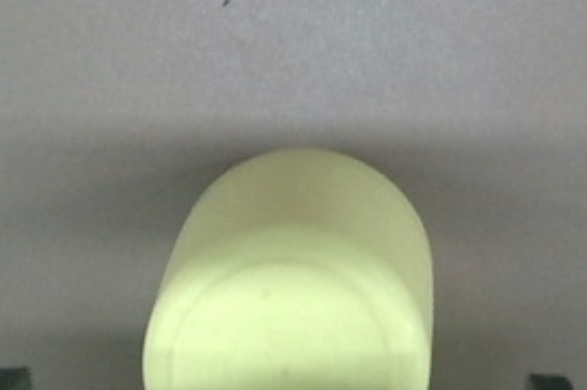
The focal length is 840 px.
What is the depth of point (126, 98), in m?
0.243
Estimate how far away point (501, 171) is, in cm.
24.4
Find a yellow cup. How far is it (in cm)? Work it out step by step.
Location: (290, 324)
Edges: (149, 328), (430, 328)
Size in the image = 430 − 149 = 281 px
Actual size ≈ 5.5 cm
Depth = focal length × actual size ÷ size in the image = 840 × 5.5 ÷ 281 = 16.4 cm
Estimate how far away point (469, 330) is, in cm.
24.3
